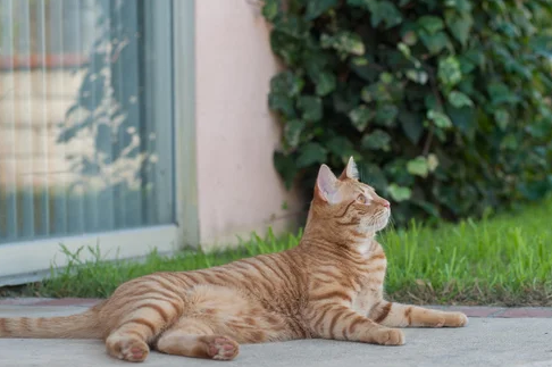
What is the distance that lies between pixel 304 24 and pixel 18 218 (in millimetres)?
2472

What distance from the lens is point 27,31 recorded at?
16.3ft

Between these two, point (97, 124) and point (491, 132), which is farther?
point (491, 132)

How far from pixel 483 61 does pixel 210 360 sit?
162 inches

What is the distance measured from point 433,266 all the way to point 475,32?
275 cm

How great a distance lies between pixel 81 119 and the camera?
17.5ft

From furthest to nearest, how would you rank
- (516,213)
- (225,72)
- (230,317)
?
1. (516,213)
2. (225,72)
3. (230,317)

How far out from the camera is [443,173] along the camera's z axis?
6672 mm

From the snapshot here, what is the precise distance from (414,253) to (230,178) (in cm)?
179

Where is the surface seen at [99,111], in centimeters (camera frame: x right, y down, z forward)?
(-99, -40, 546)

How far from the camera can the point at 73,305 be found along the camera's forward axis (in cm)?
434

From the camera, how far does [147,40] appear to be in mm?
5816

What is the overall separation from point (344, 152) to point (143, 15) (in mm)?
1573

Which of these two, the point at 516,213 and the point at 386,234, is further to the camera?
the point at 516,213

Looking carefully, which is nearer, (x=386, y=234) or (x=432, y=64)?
(x=386, y=234)

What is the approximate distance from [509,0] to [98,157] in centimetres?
338

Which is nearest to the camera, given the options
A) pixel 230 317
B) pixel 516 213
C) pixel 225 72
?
pixel 230 317

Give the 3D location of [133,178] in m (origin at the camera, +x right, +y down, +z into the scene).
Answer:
(-0.84, -0.03, 5.70)

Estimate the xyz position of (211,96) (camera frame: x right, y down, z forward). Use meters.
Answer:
(-0.40, -0.54, 6.01)

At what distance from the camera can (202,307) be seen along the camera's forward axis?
3370 mm

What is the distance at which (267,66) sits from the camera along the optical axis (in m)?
6.51

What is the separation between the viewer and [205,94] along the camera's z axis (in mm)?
5943

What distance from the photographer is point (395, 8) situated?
20.9 ft
